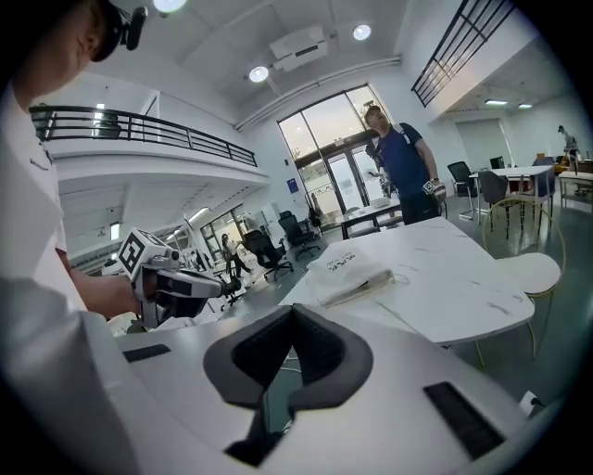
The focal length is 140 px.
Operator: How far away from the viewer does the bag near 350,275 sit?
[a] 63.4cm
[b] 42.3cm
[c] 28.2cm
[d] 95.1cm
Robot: b
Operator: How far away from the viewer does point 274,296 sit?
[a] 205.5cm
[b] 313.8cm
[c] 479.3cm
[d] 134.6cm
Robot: a
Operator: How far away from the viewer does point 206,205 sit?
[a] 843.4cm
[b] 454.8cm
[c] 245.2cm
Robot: b
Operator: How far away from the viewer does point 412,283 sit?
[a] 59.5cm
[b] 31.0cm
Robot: b
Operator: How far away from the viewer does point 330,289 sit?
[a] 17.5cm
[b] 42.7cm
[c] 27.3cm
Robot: b
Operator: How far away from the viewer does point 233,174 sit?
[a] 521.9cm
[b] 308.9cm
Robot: b
